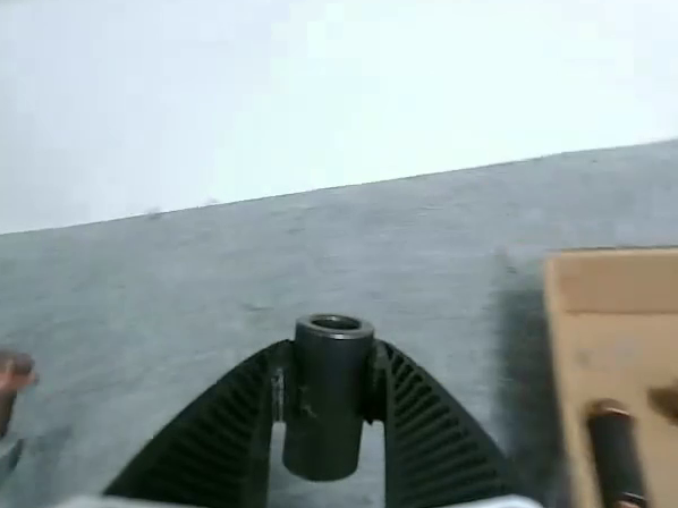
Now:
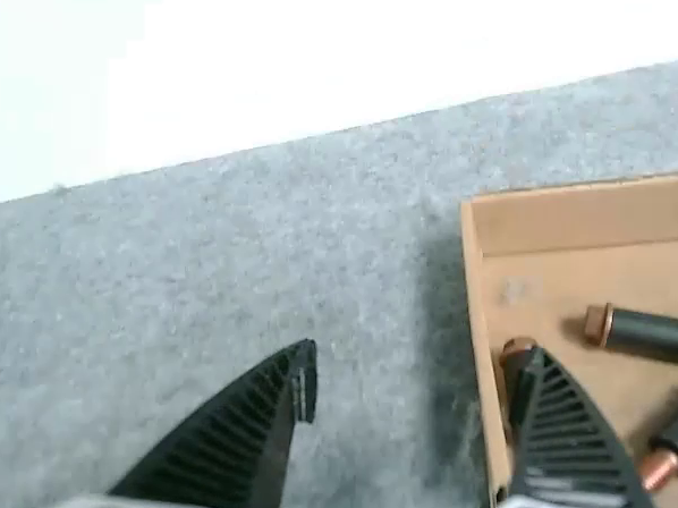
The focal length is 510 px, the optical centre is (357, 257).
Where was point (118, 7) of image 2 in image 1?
[226, 53]
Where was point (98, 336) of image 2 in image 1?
[179, 355]
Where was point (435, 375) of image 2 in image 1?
[515, 430]
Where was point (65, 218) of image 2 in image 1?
[156, 241]
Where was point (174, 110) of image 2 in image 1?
[264, 149]
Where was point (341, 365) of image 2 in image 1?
hidden
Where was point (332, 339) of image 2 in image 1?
hidden
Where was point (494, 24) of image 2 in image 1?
[583, 83]
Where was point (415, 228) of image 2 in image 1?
[492, 278]
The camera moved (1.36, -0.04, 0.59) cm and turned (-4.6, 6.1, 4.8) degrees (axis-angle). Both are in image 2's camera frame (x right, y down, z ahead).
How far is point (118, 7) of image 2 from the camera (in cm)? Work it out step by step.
Match in image 1: (226, 53)
Lens distortion: small
With the camera's turn undone = (226, 53) rotated by (4.6, -6.1, -4.8) degrees = (140, 10)
Disparity in x = 140 - 118 = 22 px
Pixels from centre = 140 - 357 = -217 px
Depth = (focal length * move right - pixels from centre * move ahead) / disparity = (510 * 1.36 - (-217) * 0.59) / 22 = (693.6 - (-128.03)) / 22 = 821.63 / 22 = 37.3 cm
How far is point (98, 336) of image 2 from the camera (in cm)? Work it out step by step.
Match in image 1: (179, 355)
Lens distortion: small
With the camera's turn undone = (179, 355) rotated by (4.6, -6.1, -4.8) degrees = (126, 334)
Disparity in x = 126 - 98 = 28 px
Pixels from centre = 126 - 357 = -231 px
Depth = (focal length * move right - pixels from centre * move ahead) / disparity = (510 * 1.36 - (-231) * 0.59) / 28 = (693.6 - (-136.29)) / 28 = 829.89 / 28 = 29.6 cm
